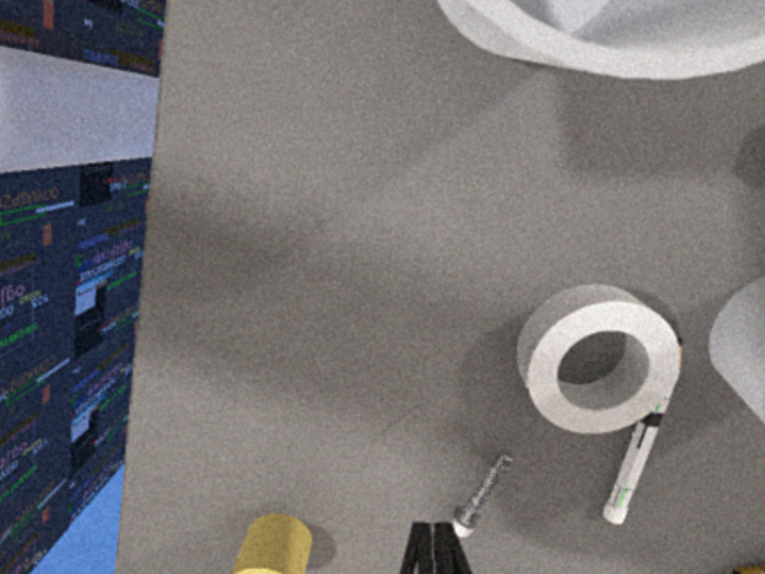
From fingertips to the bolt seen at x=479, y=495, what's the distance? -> 5.8 cm
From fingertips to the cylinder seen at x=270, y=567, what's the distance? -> 8.4 cm
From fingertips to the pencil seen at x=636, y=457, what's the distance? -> 9.8 cm
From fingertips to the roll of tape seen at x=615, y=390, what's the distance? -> 8.6 cm
